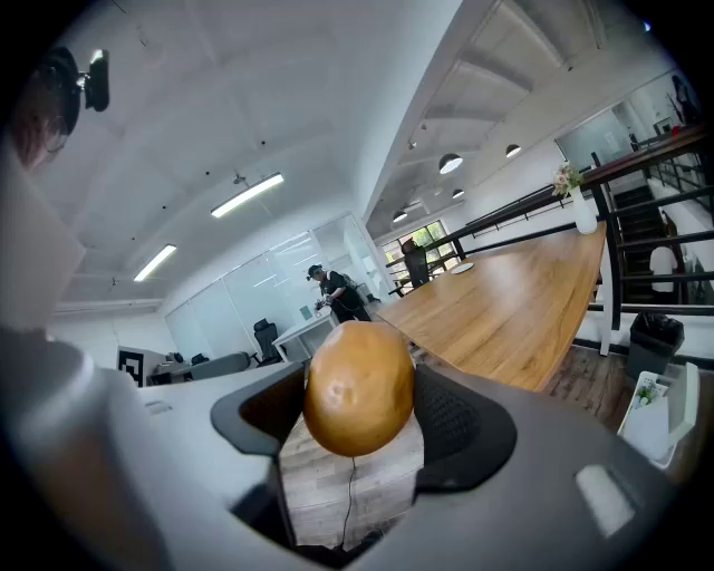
Query: Which is the closer of the two, pixel 270,234 or pixel 267,360? Reply in plain English.
Result: Looks like pixel 267,360.
Query: Which is the closer of the two, pixel 343,172 or pixel 425,328? Reply in plain English.
Result: Looks like pixel 425,328.
Query: Which is the closer of the two, pixel 384,163 or pixel 362,197? Reply in plain English.
Result: Looks like pixel 384,163.
Query: What's the depth to pixel 311,318, in feet? Reply in plain English.
Result: About 9.7 ft from the camera.
